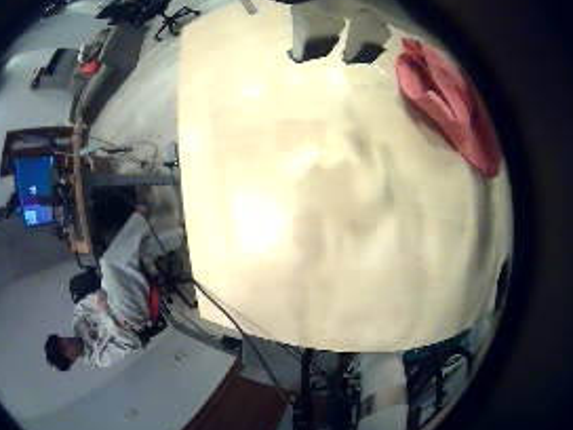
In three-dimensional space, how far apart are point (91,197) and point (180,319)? 68.5 inches.
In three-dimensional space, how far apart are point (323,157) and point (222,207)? 6.5 inches.
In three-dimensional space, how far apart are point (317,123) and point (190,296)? 66.4 inches.
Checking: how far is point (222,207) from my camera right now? 9.4 inches.
